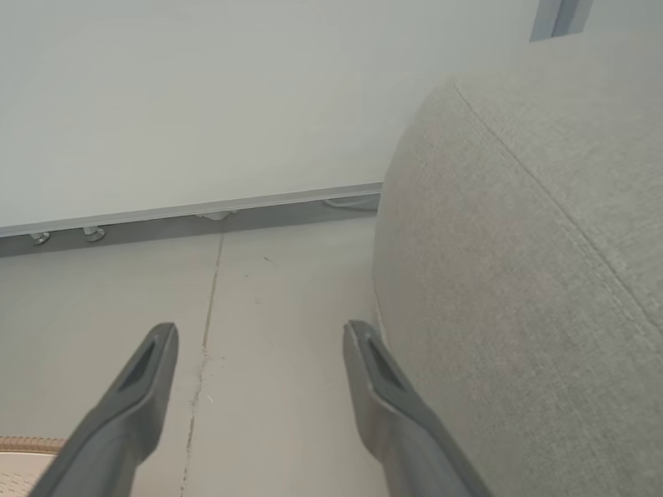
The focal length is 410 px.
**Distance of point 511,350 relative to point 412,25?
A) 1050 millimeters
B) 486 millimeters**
B

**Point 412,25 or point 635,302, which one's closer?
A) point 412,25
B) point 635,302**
B

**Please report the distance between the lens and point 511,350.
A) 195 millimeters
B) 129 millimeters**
A

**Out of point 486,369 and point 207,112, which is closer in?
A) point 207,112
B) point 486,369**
B

